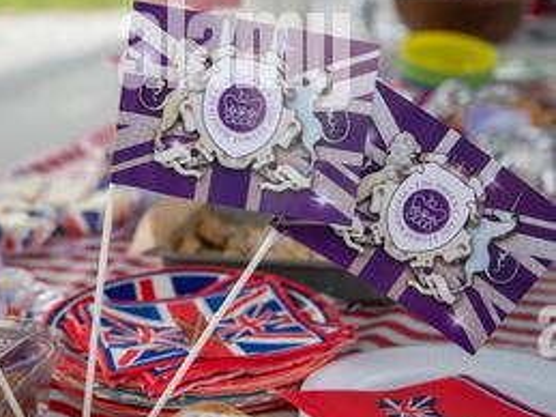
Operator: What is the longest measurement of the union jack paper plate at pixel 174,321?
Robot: 22.1 centimetres.
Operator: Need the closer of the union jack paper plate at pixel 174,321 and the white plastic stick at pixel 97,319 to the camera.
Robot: The white plastic stick.
